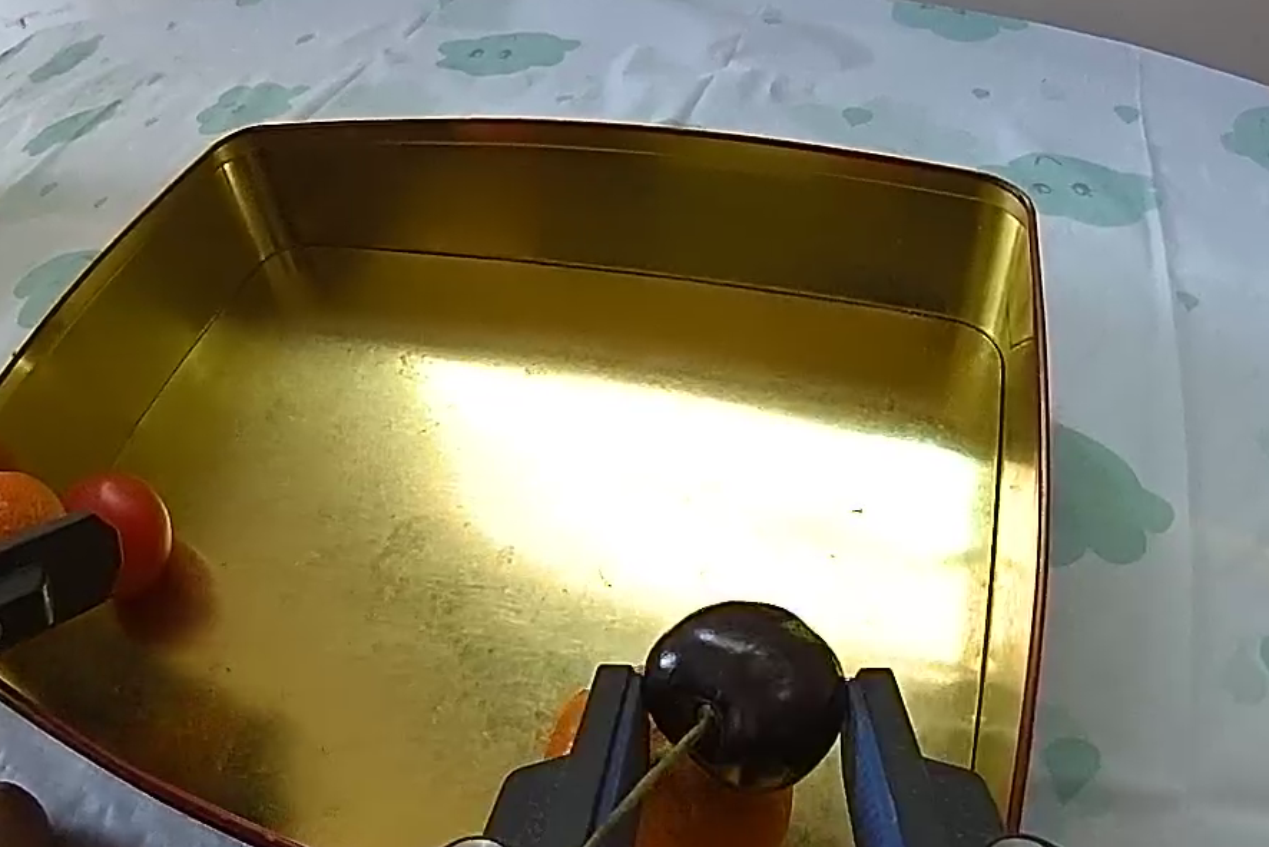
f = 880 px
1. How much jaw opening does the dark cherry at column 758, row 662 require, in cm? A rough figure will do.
3
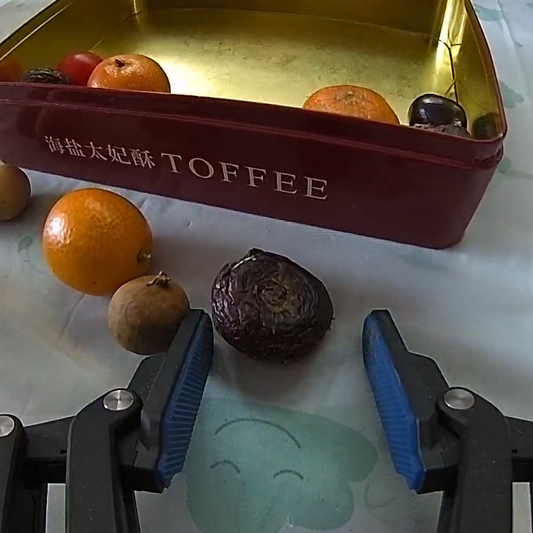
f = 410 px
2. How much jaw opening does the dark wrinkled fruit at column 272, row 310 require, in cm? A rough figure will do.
4
